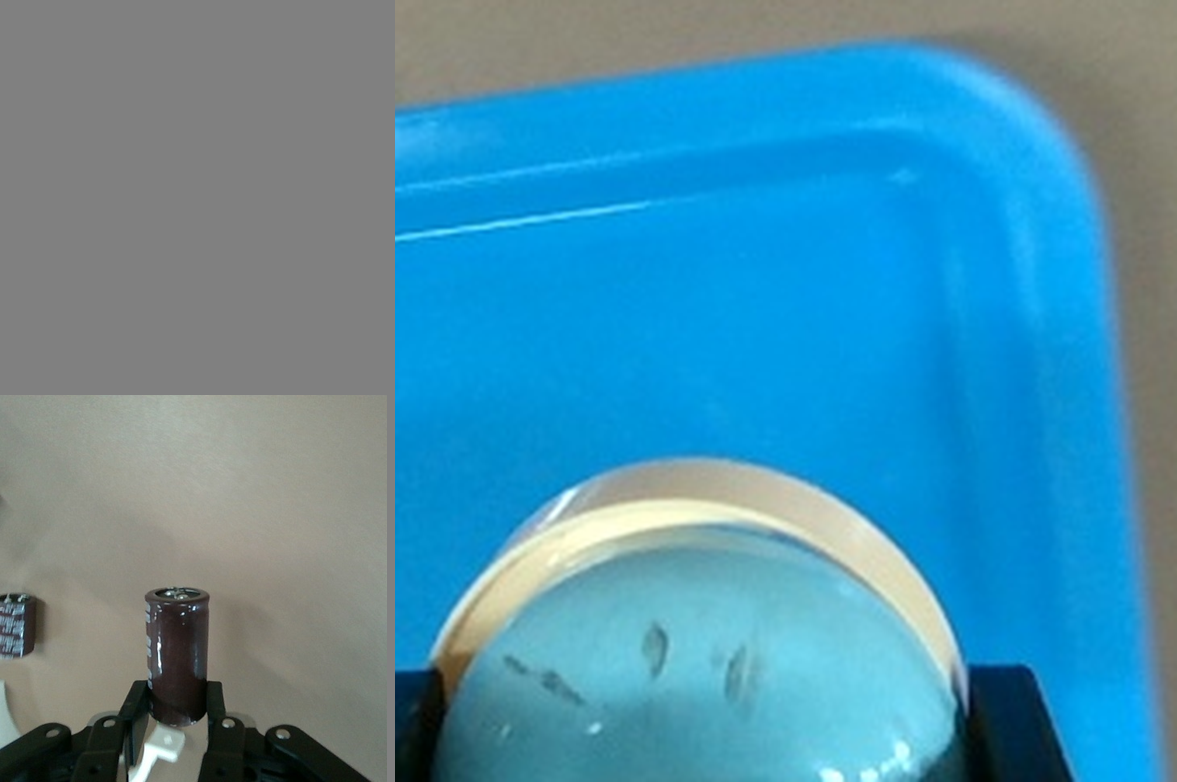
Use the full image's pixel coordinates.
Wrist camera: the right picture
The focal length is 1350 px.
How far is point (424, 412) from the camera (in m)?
0.260
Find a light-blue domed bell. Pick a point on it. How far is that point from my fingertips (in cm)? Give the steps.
Where the fingertips would meet: pixel (704, 724), depth ≈ 16.4 cm
Light-blue domed bell: pixel (702, 755), depth ≈ 12.5 cm
Forward = object depth − fingertip depth = 12.5 − 16.4 = -3.9 cm
Right of the fingertips ≈ 0.2 cm
Down from the fingertips ≈ -1.1 cm
Distance = √(forward² + right² + down²) = √((-3.9)² + 0.2² + (-1.1)²) = 4.1 cm
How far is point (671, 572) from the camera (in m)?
0.135
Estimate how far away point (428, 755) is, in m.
0.144
